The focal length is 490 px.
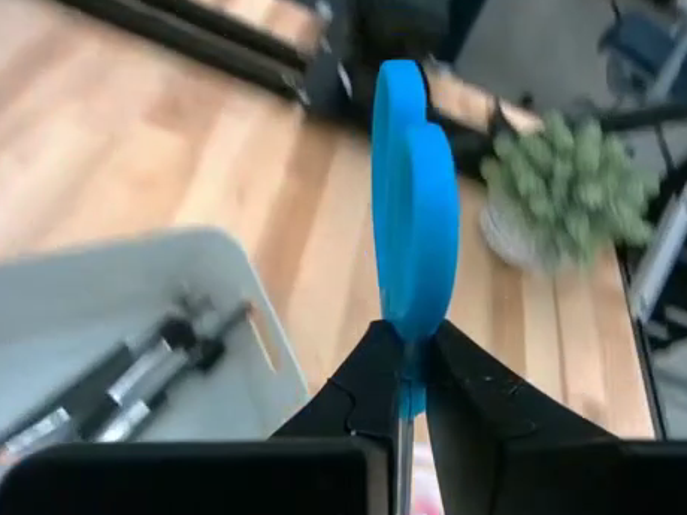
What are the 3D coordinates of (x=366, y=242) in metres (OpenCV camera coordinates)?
(0.022, -0.014, 0.450)

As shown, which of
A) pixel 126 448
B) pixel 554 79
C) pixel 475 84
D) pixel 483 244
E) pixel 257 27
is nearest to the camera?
pixel 126 448

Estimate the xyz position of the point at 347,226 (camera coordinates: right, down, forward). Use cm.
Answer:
(0.4, -2.9, 45.3)

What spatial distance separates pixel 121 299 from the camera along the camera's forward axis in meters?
0.322

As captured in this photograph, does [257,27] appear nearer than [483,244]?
No

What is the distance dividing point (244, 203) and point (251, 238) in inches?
1.45

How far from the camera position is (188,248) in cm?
31.1

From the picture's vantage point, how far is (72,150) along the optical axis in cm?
40.1

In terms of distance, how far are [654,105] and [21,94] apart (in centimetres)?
57.3

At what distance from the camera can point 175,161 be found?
428 mm

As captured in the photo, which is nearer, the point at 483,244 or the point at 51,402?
the point at 51,402

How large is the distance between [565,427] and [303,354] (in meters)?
0.316

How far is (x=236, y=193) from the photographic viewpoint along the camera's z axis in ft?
1.415

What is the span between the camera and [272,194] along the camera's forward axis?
44.4 centimetres

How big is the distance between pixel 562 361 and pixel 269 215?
0.305 m

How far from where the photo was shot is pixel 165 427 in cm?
30.3

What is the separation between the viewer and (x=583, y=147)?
40.9 cm
